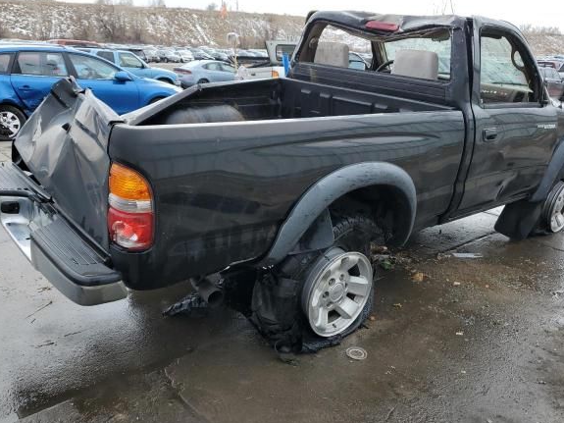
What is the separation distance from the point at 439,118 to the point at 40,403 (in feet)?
9.40

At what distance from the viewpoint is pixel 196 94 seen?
4.04 meters

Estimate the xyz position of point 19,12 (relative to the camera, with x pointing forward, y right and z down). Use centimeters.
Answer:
(7525, -3876, -2936)

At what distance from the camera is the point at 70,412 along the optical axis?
2.54m

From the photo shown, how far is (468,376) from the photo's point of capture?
2960 mm

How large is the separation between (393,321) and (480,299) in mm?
834

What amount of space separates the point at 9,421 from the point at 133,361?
69cm

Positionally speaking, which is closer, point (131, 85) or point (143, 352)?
point (143, 352)

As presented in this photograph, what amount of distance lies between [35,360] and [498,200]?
11.8 feet

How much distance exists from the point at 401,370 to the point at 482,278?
66.0 inches

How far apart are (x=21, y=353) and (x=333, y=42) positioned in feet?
11.4

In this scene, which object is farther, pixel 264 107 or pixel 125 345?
pixel 264 107

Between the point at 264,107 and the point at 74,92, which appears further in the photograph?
the point at 264,107

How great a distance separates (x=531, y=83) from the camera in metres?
4.29

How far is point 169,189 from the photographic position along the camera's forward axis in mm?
2230

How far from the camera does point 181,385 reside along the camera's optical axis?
276cm

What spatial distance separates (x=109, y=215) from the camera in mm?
2322

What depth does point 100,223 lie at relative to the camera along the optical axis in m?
2.44

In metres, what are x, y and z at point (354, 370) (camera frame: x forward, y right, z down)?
(2.95, 0.42, 0.92)

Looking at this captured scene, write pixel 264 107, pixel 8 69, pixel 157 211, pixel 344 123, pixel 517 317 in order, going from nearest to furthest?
1. pixel 157 211
2. pixel 344 123
3. pixel 517 317
4. pixel 264 107
5. pixel 8 69

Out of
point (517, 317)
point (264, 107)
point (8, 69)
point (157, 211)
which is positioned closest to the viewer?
point (157, 211)

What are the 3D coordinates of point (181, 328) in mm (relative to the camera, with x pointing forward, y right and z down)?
(3336, -653, 762)

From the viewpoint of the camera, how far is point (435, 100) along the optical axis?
12.1 ft
